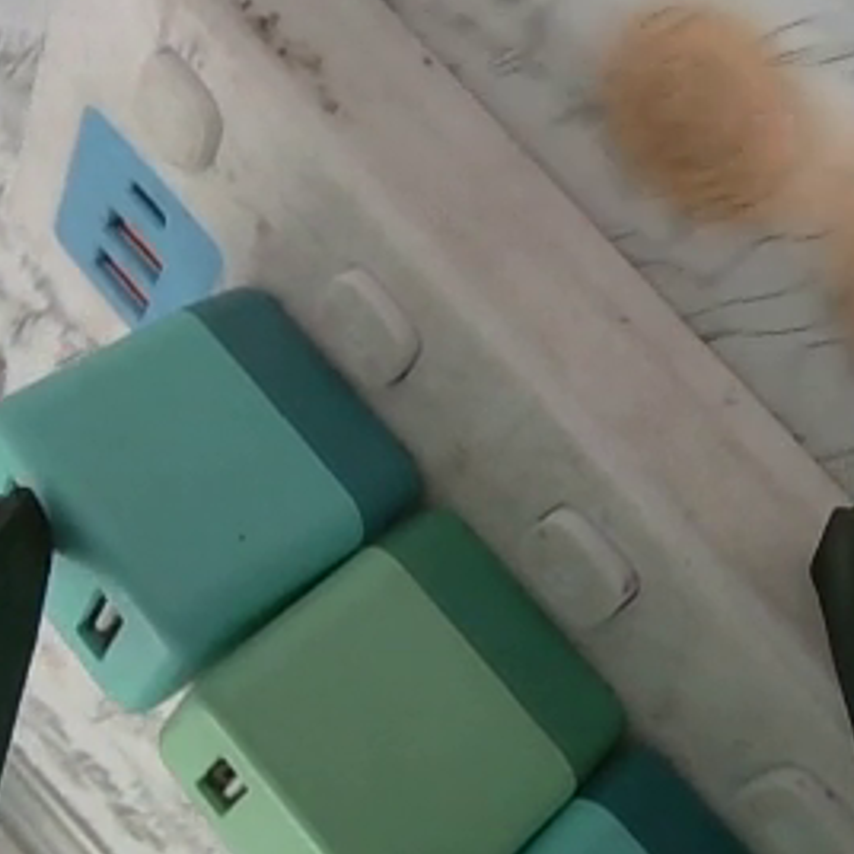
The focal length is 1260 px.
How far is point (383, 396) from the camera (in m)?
0.169
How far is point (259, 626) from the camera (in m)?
0.155
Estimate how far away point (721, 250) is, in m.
0.163
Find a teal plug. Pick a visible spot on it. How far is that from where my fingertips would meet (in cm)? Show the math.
Where the fingertips would meet: pixel (428, 526), depth ≈ 14.9 cm
Teal plug: pixel (205, 466), depth ≈ 15.6 cm
Forward = object depth - fingertip depth = 15.6 - 14.9 = 0.7 cm
Right of the fingertips ≈ -2.8 cm
Down from the fingertips ≈ -0.6 cm
Straight-line distance = √(forward² + right² + down²) = √(0.7² + (-2.8)² + (-0.6)²) = 2.9 cm
